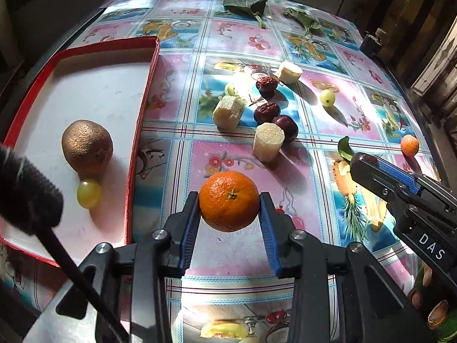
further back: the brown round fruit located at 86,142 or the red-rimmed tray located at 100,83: the red-rimmed tray
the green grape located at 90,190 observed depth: 129 millimeters
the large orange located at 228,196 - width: 34 millimeters
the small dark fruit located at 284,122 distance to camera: 194 millimeters
